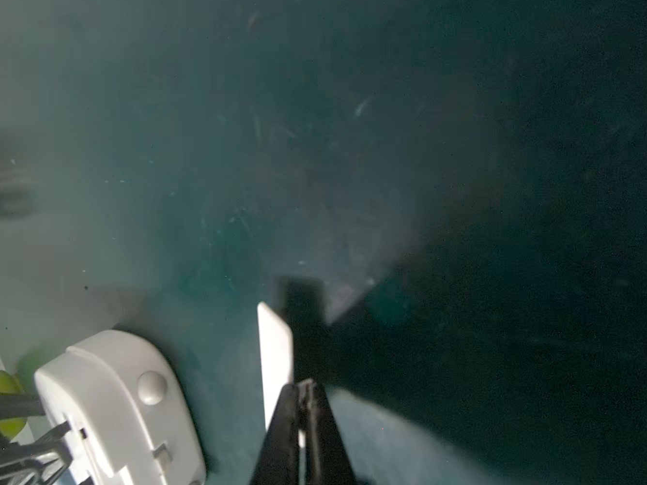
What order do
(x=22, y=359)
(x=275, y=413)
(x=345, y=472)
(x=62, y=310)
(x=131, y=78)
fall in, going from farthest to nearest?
(x=22, y=359) > (x=62, y=310) > (x=131, y=78) > (x=275, y=413) > (x=345, y=472)

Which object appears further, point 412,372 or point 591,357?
point 412,372

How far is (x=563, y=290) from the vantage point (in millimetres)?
66

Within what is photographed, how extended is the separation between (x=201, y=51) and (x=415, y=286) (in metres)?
0.09

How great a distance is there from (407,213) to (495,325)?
0.03 m

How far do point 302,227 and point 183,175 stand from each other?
5.2cm

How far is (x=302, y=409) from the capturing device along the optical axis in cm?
9.0

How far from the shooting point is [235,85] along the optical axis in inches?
3.52

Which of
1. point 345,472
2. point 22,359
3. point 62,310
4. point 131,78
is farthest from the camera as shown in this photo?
point 22,359

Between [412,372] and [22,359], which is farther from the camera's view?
[22,359]

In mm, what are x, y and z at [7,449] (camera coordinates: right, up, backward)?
(-164, -100, -160)

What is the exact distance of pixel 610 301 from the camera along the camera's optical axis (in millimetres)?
63

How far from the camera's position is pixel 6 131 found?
0.636 feet

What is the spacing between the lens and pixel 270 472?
70 mm

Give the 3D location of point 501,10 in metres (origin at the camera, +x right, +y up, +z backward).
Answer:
(0.030, 0.037, -0.057)

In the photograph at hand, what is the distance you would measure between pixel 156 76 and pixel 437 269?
10.6 centimetres

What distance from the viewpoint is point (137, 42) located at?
0.343 feet

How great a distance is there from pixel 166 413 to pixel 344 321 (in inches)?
4.44

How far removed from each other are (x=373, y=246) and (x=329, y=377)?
0.148 ft

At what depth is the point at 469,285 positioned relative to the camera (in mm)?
75

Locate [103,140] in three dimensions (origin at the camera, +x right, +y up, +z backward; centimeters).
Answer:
(-9.8, 4.2, -13.3)

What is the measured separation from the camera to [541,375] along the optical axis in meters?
0.07

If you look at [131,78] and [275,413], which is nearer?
[275,413]
